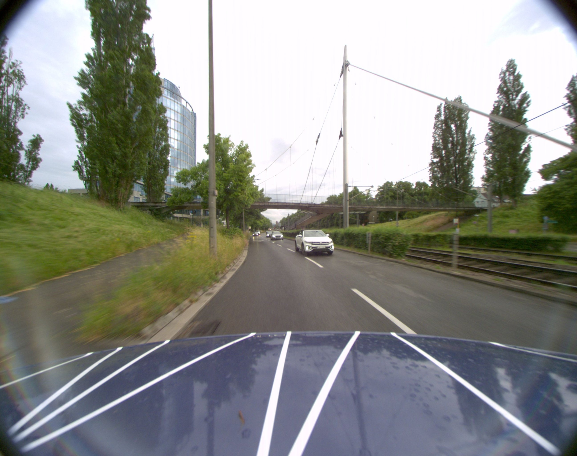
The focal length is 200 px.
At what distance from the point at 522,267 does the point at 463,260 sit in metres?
2.13

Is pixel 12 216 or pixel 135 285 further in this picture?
pixel 12 216

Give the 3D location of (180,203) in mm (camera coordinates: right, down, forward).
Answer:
(-10349, -2546, 19200)

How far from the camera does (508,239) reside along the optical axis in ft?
47.4

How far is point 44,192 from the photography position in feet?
43.4

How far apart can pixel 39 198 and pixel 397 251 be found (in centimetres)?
2017

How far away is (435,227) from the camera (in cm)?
4441

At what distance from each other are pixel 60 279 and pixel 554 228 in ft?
146

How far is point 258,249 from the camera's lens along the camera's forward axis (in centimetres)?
1792

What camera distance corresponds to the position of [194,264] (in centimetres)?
576

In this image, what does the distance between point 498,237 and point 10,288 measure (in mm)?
24068

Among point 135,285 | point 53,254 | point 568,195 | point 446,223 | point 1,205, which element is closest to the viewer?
point 135,285

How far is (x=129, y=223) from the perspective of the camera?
46.0 feet

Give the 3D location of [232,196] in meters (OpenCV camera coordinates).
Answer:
(-5.05, -3.01, 18.04)

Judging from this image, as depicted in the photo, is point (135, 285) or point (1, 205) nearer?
point (135, 285)

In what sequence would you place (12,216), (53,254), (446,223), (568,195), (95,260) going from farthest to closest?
(446,223) → (568,195) → (12,216) → (95,260) → (53,254)

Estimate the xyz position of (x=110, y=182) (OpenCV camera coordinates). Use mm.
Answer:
(-14732, -3902, 16630)

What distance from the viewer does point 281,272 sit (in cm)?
774

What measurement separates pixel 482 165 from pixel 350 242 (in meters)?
59.7

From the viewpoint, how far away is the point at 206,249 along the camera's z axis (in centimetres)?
834

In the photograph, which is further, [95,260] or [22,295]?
[95,260]

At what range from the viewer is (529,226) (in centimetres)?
3001

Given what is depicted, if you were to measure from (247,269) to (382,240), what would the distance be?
7.31 metres
